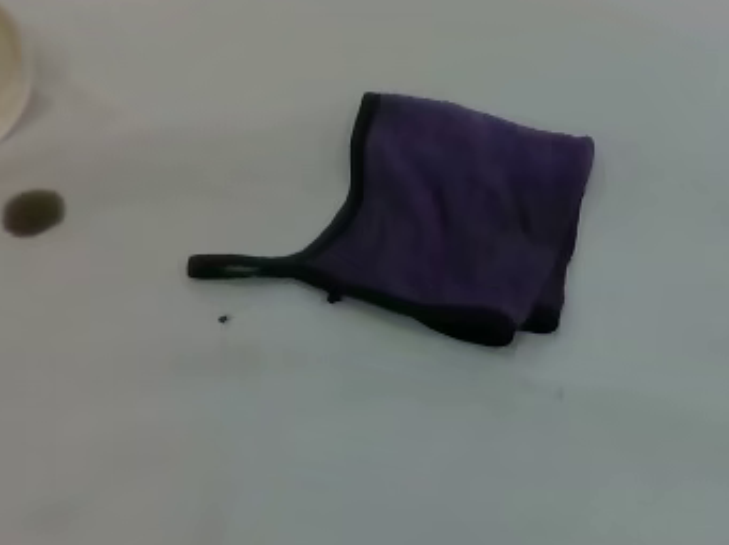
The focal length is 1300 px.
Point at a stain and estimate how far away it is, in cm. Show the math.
Location: (35, 210)
Edges: (3, 213), (65, 213)
Span in the image = 65 - 3 = 62 px
Actual span ≈ 2.8 cm
Depth = focal length × actual span / span in the image = 1300 × 2.8 / 62 = 58.7 cm
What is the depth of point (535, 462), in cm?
53.8
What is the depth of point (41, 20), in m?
0.661
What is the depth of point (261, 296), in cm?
57.7
